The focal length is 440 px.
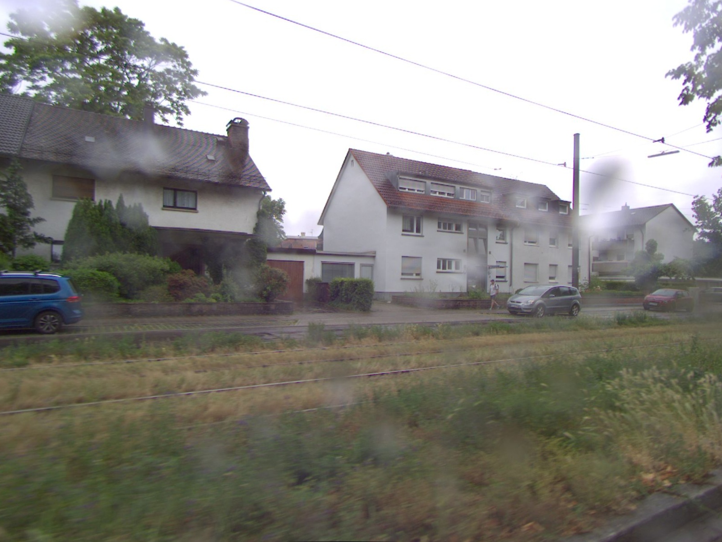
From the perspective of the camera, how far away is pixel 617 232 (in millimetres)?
58862

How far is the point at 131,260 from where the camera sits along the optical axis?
17777 mm

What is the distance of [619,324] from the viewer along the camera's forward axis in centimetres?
1672

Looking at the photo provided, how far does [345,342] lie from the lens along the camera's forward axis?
11289 millimetres

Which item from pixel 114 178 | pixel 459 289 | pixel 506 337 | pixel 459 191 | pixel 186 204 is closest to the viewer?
pixel 506 337

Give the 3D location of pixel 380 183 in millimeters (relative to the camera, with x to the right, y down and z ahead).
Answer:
(1285, -5746, 30477)

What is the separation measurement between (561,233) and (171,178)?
104 ft

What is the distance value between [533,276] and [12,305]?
34.8m

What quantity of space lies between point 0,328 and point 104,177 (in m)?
10.3

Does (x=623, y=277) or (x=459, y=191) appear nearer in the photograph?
(x=459, y=191)

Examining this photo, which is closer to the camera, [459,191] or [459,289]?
[459,289]

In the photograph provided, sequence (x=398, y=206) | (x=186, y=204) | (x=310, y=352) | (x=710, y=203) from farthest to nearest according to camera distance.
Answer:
(x=710, y=203) → (x=398, y=206) → (x=186, y=204) → (x=310, y=352)

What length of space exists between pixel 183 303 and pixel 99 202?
5748 millimetres

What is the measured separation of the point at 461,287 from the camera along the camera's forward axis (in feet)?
108

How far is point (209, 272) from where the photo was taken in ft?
76.1

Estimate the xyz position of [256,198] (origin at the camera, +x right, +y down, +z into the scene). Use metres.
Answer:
(-5.85, -3.90, 24.62)

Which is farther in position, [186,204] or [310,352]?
[186,204]

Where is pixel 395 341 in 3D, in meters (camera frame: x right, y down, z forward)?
(0.87, 1.69, 11.13)

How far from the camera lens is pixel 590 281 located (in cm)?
3885

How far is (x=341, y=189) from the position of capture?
113 ft

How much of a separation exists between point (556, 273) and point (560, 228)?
3.80m

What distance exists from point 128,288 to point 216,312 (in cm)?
595

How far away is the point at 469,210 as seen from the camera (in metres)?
32.8
